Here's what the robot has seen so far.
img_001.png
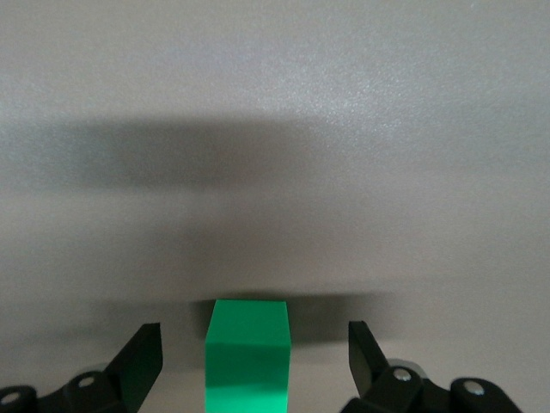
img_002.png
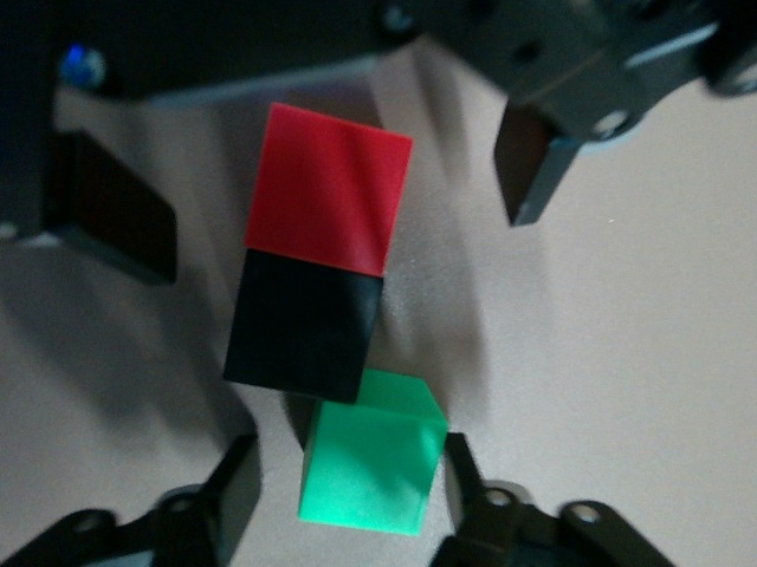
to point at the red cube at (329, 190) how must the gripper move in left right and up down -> 0.3 cm to the left, then 8.9 cm up
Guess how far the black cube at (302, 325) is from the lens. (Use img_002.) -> 11.9 cm
